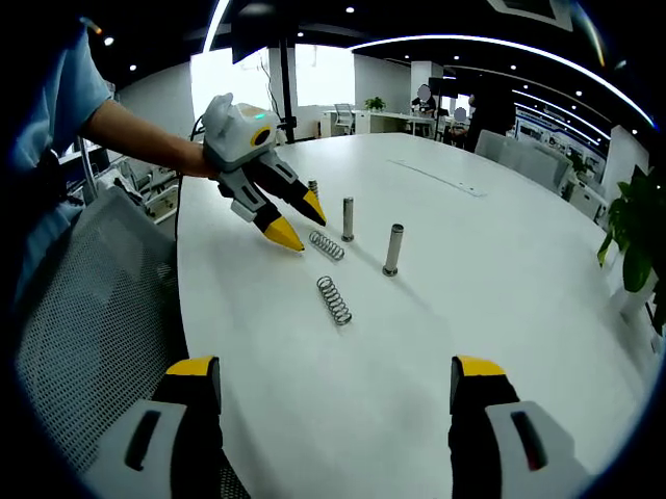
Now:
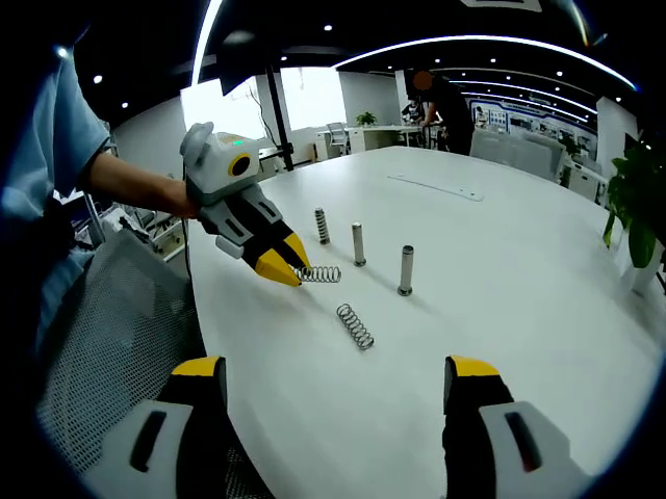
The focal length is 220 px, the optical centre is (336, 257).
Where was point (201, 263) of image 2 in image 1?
[189, 225]
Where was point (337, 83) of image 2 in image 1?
[351, 65]
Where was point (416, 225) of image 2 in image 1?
[410, 209]
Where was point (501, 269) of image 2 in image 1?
[490, 265]
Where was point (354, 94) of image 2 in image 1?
[366, 78]
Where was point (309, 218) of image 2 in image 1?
hidden
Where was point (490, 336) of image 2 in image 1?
[473, 329]
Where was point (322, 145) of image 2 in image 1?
[326, 123]
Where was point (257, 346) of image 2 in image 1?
[233, 311]
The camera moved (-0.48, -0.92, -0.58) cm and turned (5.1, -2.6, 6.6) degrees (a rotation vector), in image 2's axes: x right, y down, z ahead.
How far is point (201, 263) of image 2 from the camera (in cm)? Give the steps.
Same point in image 1: (189, 225)
Lens distortion: too large to triangulate
Depth by eye ≈ 35.7 cm
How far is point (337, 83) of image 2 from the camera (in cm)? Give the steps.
Same point in image 1: (351, 65)
Lens distortion: too large to triangulate
Depth by eye ≈ 402.6 cm
